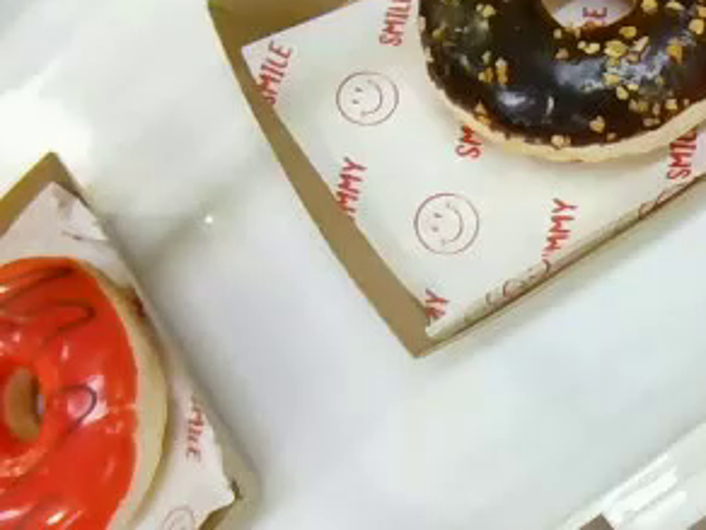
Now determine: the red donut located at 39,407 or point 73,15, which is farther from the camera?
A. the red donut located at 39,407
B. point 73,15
B.
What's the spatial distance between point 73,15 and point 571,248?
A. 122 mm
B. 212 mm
B.
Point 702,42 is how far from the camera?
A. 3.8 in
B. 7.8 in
B.
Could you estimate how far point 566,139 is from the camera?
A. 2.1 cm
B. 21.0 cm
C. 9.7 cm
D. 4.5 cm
B.
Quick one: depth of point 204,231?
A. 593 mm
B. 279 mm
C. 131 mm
B.
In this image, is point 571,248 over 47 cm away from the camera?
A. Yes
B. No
B.
